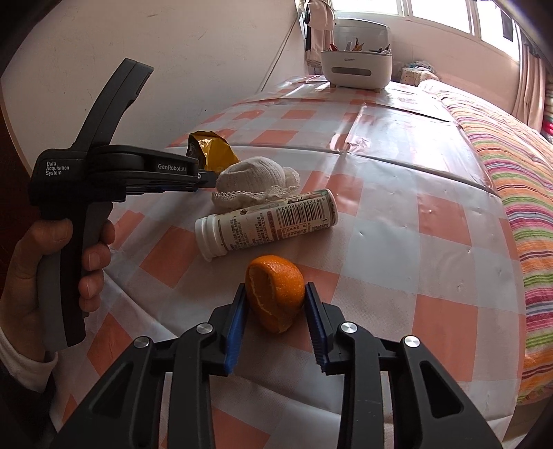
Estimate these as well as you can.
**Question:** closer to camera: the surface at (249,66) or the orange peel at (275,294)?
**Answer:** orange peel at (275,294)

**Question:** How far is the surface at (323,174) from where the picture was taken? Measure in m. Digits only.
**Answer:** 0.211

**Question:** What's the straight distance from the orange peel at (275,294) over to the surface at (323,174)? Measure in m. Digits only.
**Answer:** 0.152

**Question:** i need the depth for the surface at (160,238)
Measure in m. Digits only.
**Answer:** 0.192

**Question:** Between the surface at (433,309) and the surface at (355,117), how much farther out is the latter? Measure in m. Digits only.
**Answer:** 0.209

